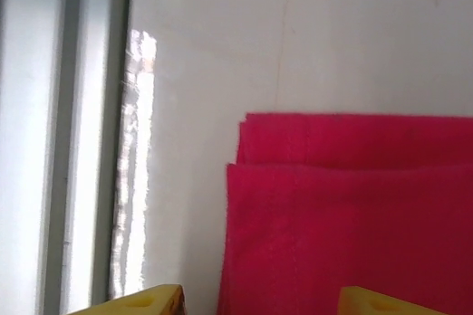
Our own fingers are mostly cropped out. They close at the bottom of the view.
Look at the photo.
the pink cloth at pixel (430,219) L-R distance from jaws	right: 5.8 centimeters
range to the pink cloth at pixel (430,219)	12.2 centimeters
